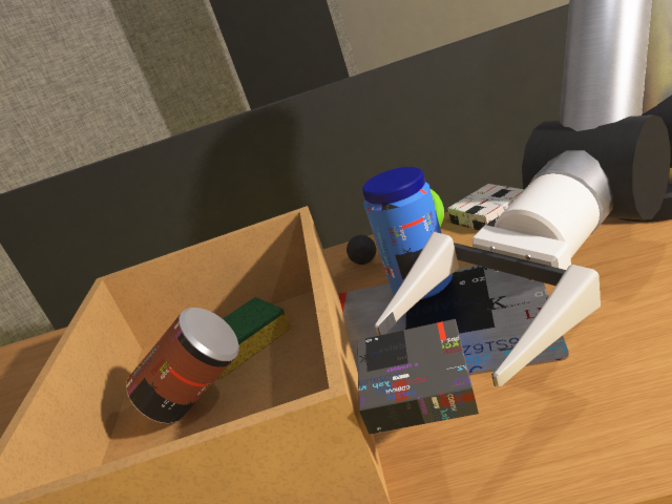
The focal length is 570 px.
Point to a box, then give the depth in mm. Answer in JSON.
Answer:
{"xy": [483, 206], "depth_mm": 815}

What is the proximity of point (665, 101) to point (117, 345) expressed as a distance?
0.718 m

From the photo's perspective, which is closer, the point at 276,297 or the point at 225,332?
the point at 225,332

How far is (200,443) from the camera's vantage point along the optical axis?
403 mm

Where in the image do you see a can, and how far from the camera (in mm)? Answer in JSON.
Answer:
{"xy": [182, 365], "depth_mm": 577}

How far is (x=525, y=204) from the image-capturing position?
50.4 cm

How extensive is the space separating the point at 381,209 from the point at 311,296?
20.0cm

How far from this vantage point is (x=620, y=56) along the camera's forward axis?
1.773 ft

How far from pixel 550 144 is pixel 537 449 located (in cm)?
29.1

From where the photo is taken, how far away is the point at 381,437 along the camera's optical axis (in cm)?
52.1

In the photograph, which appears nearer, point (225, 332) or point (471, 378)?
point (471, 378)

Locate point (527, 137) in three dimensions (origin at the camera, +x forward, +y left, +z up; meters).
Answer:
(1.121, -0.374, 0.224)

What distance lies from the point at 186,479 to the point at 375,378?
155 millimetres

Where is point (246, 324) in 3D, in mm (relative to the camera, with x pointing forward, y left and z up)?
(712, 111, -90)

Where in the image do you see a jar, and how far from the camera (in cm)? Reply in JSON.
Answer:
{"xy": [401, 221], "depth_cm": 64.5}

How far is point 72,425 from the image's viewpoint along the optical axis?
58.2 centimetres

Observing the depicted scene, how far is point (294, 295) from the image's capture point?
803 mm

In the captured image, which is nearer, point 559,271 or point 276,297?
point 559,271

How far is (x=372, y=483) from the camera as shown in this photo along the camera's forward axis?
43.7 centimetres

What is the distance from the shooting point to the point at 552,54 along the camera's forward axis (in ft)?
3.463
